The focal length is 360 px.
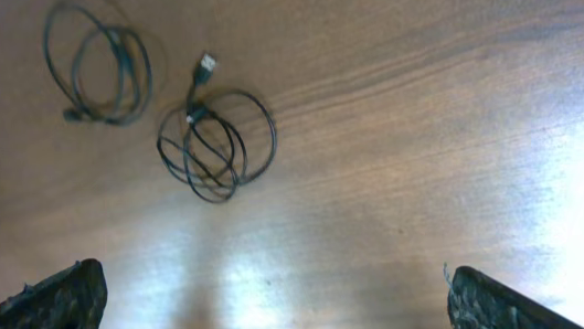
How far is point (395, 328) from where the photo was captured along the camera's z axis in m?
0.429

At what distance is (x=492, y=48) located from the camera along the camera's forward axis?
11.49 inches

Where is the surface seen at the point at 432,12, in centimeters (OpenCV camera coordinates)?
(11.6, -12.6, 29.4)

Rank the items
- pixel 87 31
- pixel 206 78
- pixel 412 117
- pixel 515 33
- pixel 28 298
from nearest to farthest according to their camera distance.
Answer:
pixel 28 298, pixel 515 33, pixel 412 117, pixel 206 78, pixel 87 31

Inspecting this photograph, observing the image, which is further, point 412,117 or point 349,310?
point 349,310

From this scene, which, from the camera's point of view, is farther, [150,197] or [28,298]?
[150,197]

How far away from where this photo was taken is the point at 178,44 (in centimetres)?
37.4

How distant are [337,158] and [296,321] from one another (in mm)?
239

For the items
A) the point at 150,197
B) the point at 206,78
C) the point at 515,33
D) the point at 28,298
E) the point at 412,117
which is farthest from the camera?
the point at 150,197

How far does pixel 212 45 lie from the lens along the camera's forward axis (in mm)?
363

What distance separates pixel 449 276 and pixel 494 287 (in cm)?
33.6

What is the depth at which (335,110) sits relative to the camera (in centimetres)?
35.1

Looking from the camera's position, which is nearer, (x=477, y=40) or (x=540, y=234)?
(x=477, y=40)

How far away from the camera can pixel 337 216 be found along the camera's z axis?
0.395 m

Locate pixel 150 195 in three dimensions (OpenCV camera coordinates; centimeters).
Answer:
(-18.6, 4.1, 46.7)

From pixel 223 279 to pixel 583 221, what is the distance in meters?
0.398

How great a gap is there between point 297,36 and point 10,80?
1.348 ft

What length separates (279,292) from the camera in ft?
1.514

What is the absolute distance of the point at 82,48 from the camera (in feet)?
1.351

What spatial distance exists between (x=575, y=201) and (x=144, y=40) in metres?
0.449

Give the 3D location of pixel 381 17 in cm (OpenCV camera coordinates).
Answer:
(7.7, -12.8, 30.7)

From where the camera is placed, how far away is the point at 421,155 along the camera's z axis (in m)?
0.343

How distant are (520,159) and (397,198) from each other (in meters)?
0.112
